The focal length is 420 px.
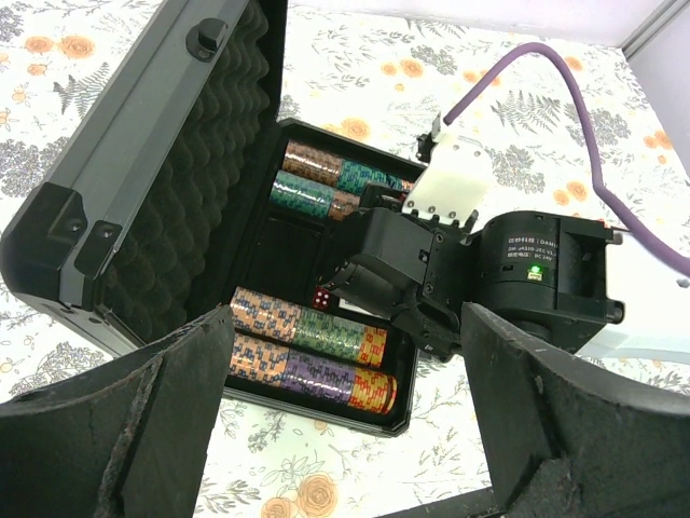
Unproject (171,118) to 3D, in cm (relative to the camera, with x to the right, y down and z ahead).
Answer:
(-9.1, -7.2, 21.3)

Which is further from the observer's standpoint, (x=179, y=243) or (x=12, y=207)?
(x=12, y=207)

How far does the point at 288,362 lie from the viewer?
0.399 metres

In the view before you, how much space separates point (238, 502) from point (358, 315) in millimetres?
210

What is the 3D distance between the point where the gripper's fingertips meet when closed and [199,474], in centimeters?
6.5

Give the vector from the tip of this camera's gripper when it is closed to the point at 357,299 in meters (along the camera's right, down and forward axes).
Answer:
(0.006, 0.006, 0.127)

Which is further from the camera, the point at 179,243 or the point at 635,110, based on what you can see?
the point at 635,110

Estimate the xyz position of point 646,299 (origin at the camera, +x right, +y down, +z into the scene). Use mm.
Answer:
(153, 20, 217)

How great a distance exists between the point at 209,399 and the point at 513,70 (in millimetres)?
794

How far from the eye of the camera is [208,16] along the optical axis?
244 mm

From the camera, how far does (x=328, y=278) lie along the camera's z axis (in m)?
0.268

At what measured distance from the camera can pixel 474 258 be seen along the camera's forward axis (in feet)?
0.879

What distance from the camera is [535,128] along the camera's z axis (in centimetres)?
69.5

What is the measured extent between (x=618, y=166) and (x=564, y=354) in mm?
764

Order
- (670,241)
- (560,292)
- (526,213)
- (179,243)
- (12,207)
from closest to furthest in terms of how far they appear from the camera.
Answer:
(560,292) → (526,213) → (179,243) → (12,207) → (670,241)

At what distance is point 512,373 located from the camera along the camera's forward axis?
10.1 centimetres

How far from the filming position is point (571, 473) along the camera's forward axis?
7.5 cm

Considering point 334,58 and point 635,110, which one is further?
point 635,110

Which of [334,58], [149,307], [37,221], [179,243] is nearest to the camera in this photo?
[37,221]

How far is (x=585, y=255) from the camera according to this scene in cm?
23.2

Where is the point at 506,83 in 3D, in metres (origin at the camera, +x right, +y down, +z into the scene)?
(0.266, -0.303, 0.720)

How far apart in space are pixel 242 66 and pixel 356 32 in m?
0.386

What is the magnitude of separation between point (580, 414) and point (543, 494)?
0.026 meters

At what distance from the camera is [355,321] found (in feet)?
1.492

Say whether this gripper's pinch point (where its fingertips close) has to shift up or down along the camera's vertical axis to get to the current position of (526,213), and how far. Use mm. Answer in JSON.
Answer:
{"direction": "up", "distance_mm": 46}

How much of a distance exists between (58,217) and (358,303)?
0.172 metres

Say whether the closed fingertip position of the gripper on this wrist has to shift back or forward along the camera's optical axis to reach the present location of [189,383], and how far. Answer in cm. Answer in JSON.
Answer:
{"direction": "back", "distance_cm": 4.2}
